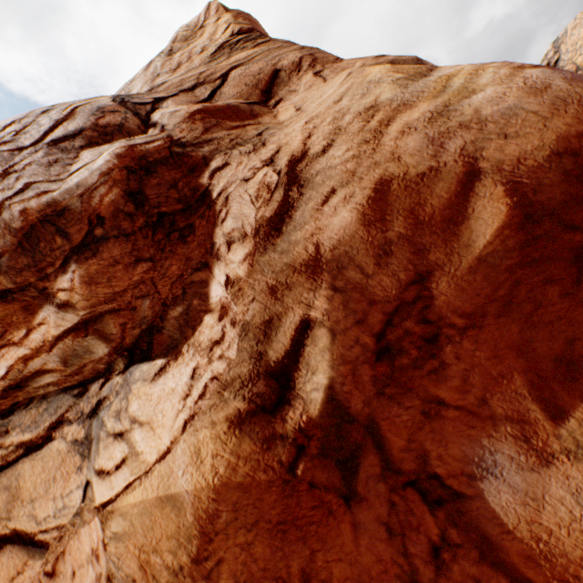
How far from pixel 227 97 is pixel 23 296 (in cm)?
867

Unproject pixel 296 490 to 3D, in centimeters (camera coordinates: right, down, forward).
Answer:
(7, 289, 423)

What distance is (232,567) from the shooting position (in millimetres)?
3869

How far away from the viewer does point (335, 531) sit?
13.5 feet

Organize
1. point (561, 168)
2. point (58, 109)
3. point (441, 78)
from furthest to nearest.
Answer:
point (58, 109)
point (441, 78)
point (561, 168)

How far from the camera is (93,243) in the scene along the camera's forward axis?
6977 mm

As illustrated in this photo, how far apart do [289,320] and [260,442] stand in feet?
6.57

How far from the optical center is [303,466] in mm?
4340

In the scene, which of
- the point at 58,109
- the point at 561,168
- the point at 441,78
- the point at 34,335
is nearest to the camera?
the point at 561,168

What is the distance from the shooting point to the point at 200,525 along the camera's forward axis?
158 inches

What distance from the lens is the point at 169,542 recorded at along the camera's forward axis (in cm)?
403

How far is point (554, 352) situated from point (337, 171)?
4446 mm

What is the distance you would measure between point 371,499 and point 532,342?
3.35 metres

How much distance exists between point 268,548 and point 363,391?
2.50 m

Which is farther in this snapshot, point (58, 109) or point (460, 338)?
point (58, 109)

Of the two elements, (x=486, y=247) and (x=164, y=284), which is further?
(x=164, y=284)

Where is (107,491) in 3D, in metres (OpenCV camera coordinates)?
(-2.92, 3.18, 4.63)

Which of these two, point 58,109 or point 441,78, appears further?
point 58,109

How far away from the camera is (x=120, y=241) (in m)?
6.94

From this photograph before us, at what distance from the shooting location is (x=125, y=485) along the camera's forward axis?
4.56 m

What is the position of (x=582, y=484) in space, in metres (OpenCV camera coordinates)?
(3.91, 2.59, 3.92)

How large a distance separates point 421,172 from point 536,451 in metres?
4.45

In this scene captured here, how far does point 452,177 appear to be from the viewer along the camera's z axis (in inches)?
179
